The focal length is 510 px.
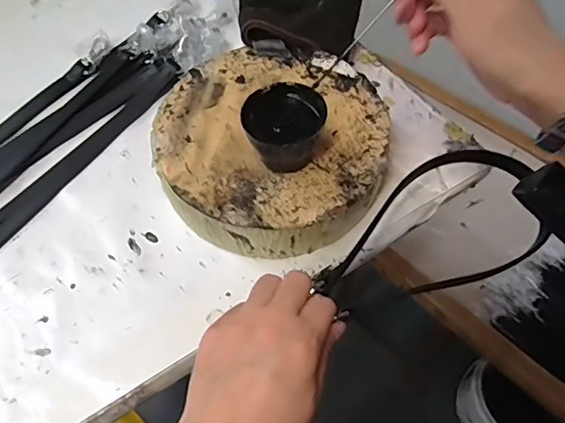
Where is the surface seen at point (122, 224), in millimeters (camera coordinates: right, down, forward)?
(-144, 11, 447)

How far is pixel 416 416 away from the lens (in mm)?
1191

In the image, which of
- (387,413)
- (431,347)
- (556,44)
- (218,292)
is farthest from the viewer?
(431,347)

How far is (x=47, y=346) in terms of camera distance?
390 mm

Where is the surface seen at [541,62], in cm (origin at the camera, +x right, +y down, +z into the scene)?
(14.9, -8.6, 30.7)

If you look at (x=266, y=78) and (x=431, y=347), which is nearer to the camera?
(x=266, y=78)

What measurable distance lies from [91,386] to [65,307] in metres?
0.071

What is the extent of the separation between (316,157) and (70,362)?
9.96 inches

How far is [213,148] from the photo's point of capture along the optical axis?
0.424m

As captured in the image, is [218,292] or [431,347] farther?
[431,347]

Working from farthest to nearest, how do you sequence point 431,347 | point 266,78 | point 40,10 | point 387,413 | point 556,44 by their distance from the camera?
1. point 431,347
2. point 387,413
3. point 40,10
4. point 266,78
5. point 556,44

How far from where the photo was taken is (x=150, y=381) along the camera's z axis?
15.00 inches

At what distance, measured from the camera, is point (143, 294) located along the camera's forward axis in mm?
417

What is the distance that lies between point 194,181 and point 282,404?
0.195m

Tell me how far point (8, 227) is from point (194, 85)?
0.704 feet

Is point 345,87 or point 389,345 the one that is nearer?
point 345,87

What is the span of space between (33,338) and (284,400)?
0.230 meters

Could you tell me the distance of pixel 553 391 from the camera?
0.778m

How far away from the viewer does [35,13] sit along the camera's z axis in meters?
0.590

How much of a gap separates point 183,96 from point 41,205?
0.169 m

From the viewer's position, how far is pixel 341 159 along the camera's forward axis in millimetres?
419

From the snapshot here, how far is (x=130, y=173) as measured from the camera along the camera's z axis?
47.1 centimetres

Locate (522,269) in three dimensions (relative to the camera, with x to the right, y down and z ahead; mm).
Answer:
(382, 92, 859)
